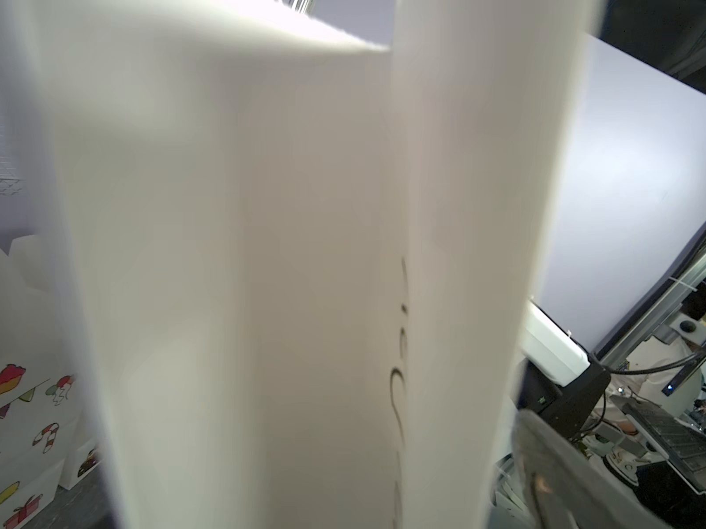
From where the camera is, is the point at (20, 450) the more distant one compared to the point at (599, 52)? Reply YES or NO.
NO

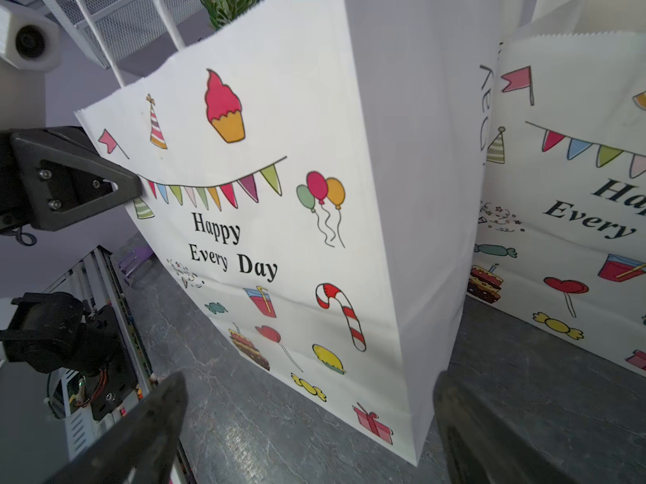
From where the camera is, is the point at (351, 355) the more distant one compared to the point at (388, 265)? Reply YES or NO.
YES

